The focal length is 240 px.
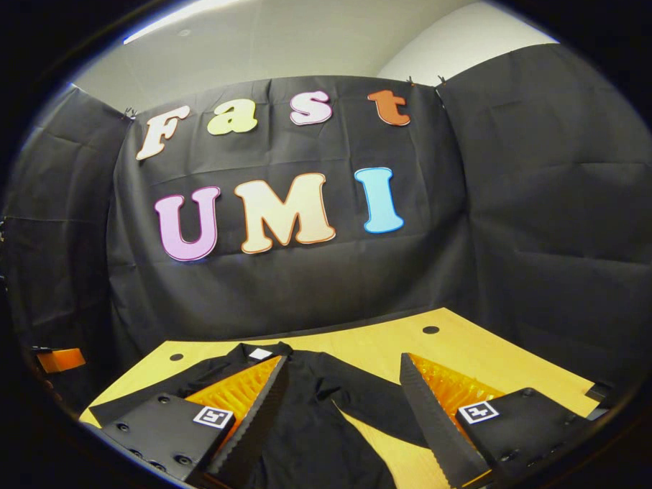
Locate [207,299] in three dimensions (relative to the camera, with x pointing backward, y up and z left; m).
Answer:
(-0.802, -0.223, 0.454)

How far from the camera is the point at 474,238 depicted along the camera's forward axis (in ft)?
3.078

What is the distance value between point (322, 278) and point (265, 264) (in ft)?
0.697

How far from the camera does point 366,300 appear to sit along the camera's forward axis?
0.878 m

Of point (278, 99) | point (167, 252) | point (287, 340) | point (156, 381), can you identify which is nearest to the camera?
point (156, 381)

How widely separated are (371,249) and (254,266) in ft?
1.416

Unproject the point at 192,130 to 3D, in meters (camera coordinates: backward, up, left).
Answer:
(-0.834, 0.605, 0.602)

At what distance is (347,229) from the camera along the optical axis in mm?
870

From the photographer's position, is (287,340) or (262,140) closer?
(287,340)

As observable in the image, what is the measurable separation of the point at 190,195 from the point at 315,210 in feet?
1.653

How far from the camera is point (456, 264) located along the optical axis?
3.053 ft

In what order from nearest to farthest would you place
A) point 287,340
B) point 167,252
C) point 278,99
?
point 287,340, point 167,252, point 278,99

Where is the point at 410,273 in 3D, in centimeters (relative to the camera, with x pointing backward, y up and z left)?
(-89.9, -12.5, -33.9)

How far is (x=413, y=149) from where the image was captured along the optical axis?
3.039ft

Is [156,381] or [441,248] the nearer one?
[156,381]

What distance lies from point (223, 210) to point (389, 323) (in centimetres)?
73.8

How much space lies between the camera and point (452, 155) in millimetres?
925

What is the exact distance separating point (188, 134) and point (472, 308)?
1.598 metres

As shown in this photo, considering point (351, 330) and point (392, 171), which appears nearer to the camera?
point (351, 330)

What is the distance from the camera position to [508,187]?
2.302 feet

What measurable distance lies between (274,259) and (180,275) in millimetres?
390

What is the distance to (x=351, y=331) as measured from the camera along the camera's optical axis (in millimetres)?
687

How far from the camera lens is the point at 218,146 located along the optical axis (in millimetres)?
843
